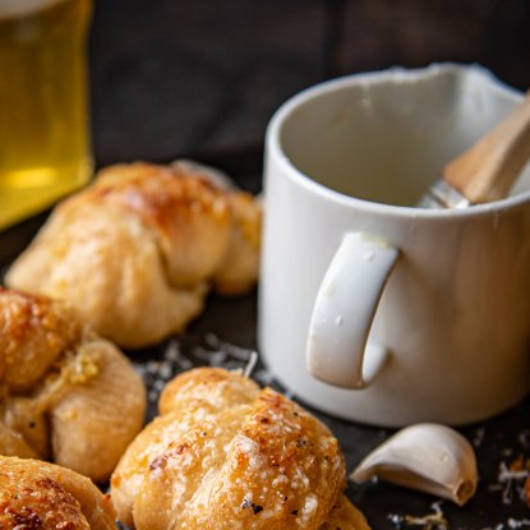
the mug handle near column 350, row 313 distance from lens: 0.403 m.
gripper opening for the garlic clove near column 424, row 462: 0.017 m.
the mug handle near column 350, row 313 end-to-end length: 0.037 m.
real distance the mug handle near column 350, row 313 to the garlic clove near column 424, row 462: 0.042 m.
